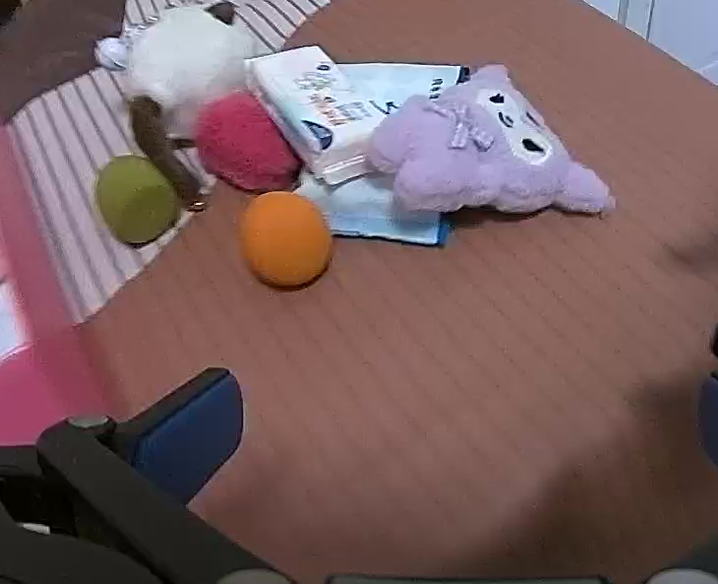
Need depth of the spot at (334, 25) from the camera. Somewhere near 46.8 centimetres.
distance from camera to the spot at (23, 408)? It's roughly 20.3 centimetres from the lens.
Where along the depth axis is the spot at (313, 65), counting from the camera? Its depth is about 36.5 centimetres.
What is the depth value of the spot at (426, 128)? Depth: 30.5 centimetres.
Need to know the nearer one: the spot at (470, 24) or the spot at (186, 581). The spot at (186, 581) is closer to the camera.
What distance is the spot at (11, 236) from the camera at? Around 24.9 centimetres.
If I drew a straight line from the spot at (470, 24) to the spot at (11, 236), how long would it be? Estimated: 32.8 centimetres.
